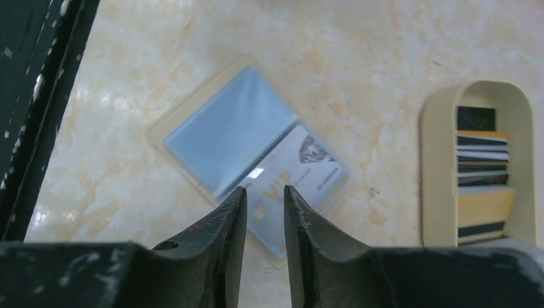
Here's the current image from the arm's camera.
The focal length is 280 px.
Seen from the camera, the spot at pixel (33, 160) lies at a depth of 7.7 in.
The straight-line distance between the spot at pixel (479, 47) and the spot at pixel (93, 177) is 15.9 in.
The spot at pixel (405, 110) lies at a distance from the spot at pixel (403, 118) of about 0.4 in.
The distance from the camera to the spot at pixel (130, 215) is 8.2 in.
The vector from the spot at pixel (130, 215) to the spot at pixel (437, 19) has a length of 13.9 in.
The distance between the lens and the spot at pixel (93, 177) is 8.0 in.
